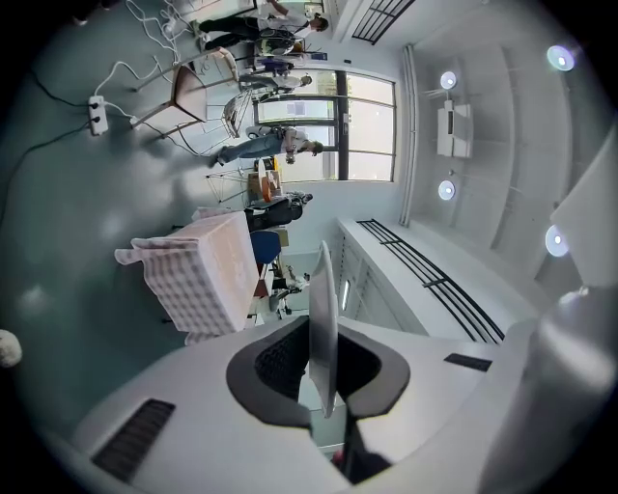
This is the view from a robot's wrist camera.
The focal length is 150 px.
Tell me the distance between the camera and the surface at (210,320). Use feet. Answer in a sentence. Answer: In this image, the depth of the surface at (210,320) is roughly 2.0 feet.
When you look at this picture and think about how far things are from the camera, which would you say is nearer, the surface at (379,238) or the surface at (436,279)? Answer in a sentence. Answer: Checking the surface at (379,238) against the surface at (436,279), the one with less depth is the surface at (436,279).
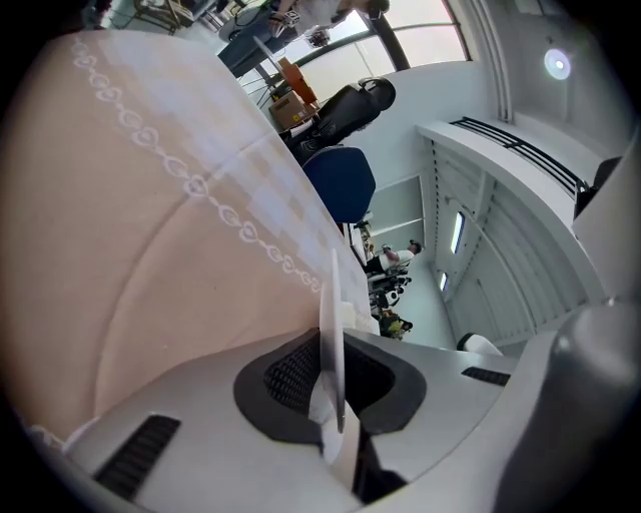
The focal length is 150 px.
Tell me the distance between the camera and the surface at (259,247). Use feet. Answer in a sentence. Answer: In this image, the depth of the surface at (259,247) is roughly 0.4 feet.
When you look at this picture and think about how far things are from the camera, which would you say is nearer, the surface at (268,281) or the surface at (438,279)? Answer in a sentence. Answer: Checking the surface at (268,281) against the surface at (438,279), the one with less depth is the surface at (268,281).
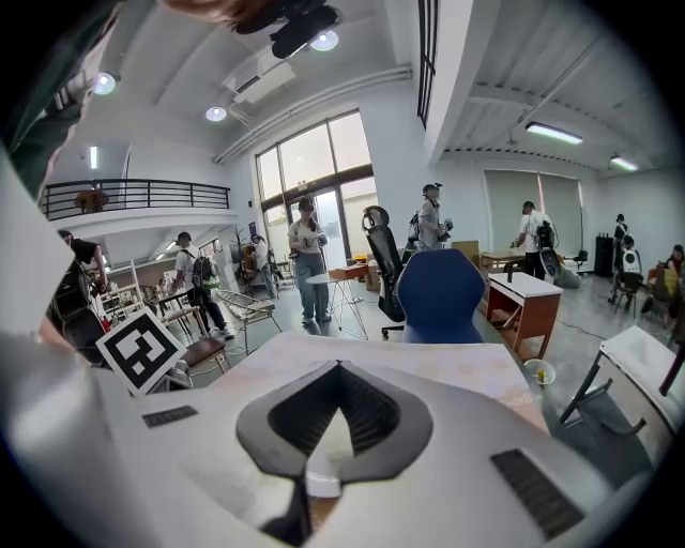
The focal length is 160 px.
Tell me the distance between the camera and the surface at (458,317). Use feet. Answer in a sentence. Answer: In this image, the depth of the surface at (458,317) is roughly 2.3 feet.
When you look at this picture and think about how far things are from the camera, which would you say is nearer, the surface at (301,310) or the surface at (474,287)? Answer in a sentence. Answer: Checking the surface at (301,310) against the surface at (474,287), the one with less depth is the surface at (474,287).
